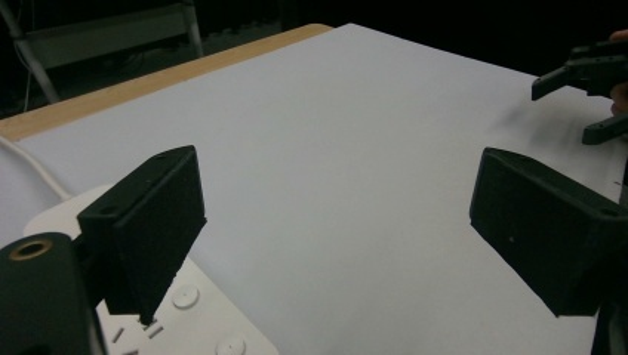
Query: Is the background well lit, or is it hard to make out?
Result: The background is dark and hard to make out.
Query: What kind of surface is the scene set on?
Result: A white tabletop or sheet
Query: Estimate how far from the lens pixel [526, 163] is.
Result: ~8.4 centimeters
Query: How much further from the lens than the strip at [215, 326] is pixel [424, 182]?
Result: ~14.4 centimeters
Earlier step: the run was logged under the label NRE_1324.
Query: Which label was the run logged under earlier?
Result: NRE_1324
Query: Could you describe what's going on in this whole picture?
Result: Two dark gripper jaws frame the view over a mostly empty white surface with a pale wood edge. A white device with slots and round parts, which looks like a power strip, sits at the lower left with a cable running from it. At the right edge, another dark gripper-like tool reaches in, with a bit of a hand visible beside it.
